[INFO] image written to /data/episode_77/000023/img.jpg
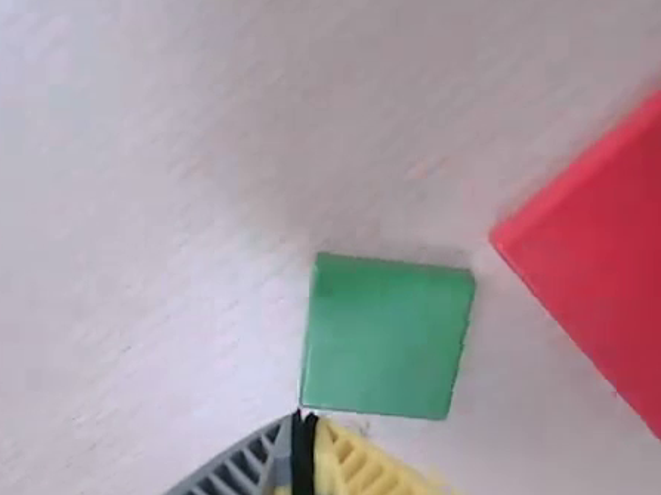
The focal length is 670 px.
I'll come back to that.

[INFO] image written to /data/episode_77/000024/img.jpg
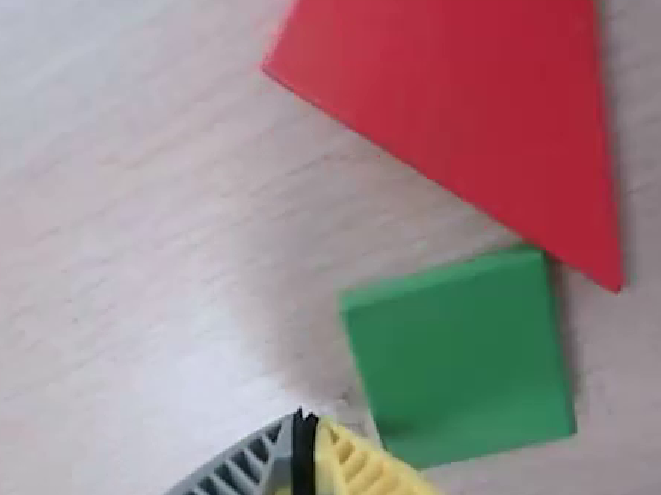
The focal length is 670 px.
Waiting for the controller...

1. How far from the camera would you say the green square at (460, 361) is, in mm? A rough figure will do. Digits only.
124
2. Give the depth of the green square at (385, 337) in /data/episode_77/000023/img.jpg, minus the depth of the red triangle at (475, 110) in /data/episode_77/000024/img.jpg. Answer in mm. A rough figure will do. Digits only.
43
